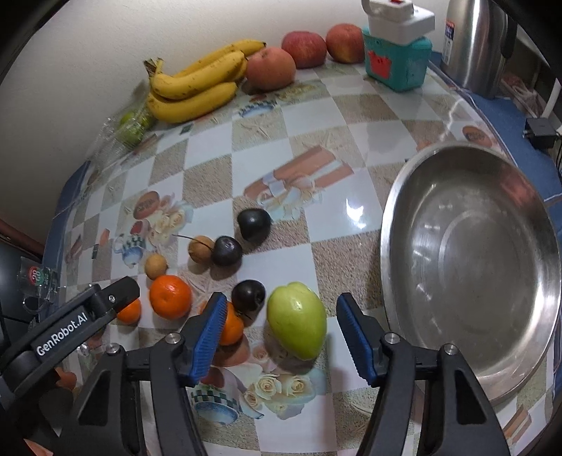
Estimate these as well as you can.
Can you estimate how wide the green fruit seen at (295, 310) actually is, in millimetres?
36 millimetres.
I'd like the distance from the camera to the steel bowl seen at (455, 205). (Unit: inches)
5.8 inches.
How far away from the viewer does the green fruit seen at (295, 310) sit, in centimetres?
12.5 centimetres.
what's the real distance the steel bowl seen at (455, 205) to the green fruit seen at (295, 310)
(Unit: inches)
6.8 inches.
